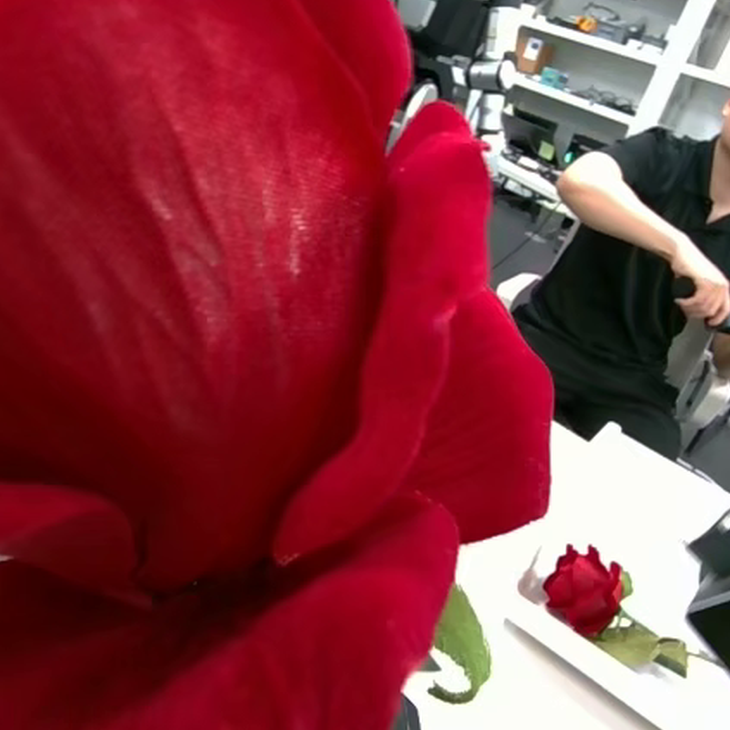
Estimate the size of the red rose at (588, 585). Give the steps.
Physical span ≈ 6.2 cm
Opposite edges: (564, 620), (602, 565)
Span in pixels = √((602 - 564)² + (620 - 565)²) = 67 px
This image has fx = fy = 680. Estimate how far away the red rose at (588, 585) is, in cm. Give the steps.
Distance from the camera = focal length · physical span / span in pixels = 680 · 6.2 / 67 = 62.9 cm
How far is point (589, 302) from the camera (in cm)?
151.7
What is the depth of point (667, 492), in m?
0.765
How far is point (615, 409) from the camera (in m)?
1.475
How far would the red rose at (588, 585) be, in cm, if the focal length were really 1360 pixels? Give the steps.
Distance from the camera = focal length · physical span / span in pixels = 1360 · 6.2 / 67 = 125.9 cm
